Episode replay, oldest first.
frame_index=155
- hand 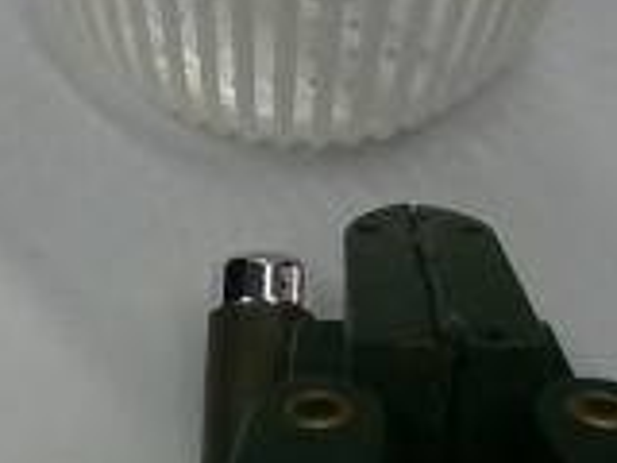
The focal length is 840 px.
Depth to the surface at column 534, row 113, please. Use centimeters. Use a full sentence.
In camera coordinates, the surface at column 534, row 113 has a depth of 18.3 centimeters.

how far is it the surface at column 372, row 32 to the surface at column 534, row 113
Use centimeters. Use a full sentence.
Taking depth into account, the surface at column 372, row 32 and the surface at column 534, row 113 are 6.3 centimeters apart.

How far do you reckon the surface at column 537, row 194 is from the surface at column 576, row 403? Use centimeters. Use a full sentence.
distance from the surface at column 537, row 194 to the surface at column 576, row 403 is roughly 10.8 centimeters

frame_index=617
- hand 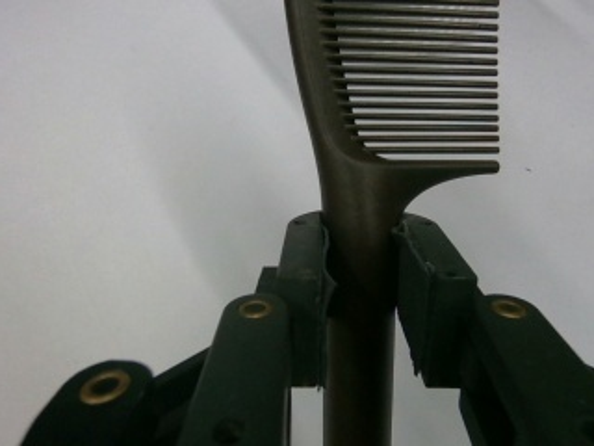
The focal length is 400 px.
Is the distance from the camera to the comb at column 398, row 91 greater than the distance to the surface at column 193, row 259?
No

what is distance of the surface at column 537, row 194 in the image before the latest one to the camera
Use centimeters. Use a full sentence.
The distance from the camera to the surface at column 537, row 194 in the image before the latest one is 17.4 centimeters.

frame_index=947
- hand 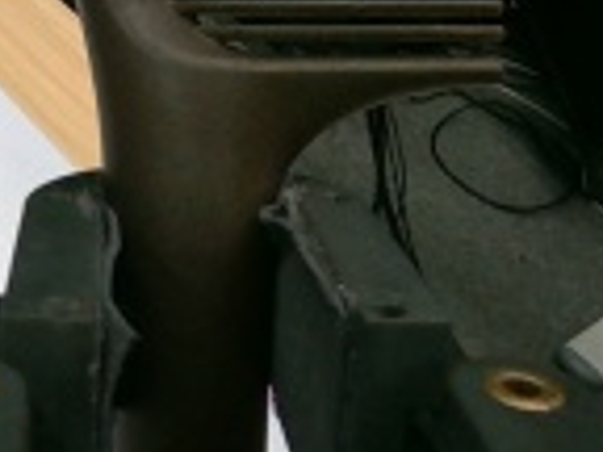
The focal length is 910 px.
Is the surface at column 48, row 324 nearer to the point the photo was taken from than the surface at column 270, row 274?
Yes

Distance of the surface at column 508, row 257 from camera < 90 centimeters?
No

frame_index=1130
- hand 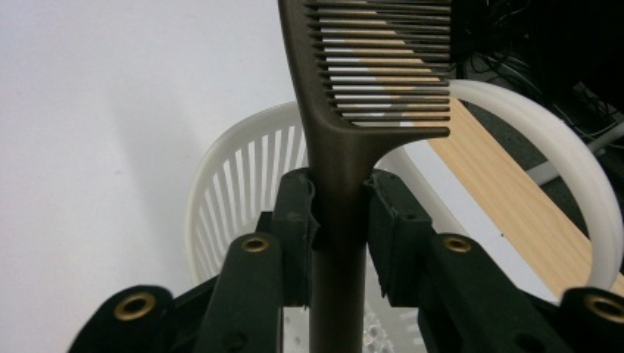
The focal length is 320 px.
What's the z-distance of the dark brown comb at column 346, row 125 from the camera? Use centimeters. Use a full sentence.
From the lens, the dark brown comb at column 346, row 125 is about 8.7 centimeters away.

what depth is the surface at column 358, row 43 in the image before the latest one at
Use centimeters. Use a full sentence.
From the lens, the surface at column 358, row 43 in the image before the latest one is about 9.5 centimeters away.

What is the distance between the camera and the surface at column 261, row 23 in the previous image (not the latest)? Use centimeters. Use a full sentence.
Along the camera's viewing axis, the surface at column 261, row 23 in the previous image (not the latest) is 9.1 centimeters out.

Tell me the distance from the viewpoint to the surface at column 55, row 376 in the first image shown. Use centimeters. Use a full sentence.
The z-distance from the camera to the surface at column 55, row 376 in the first image shown is 15.6 centimeters.

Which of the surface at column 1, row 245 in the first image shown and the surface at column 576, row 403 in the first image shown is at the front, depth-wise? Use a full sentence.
Of the surface at column 1, row 245 in the first image shown and the surface at column 576, row 403 in the first image shown, the one in front from the camera's view is the surface at column 576, row 403 in the first image shown.

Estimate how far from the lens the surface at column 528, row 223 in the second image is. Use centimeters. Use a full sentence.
The surface at column 528, row 223 in the second image has a depth from the camera of 19.3 centimeters.

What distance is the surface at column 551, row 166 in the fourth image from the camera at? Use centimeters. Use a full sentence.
Along the camera's viewing axis, the surface at column 551, row 166 in the fourth image is 120.1 centimeters out.

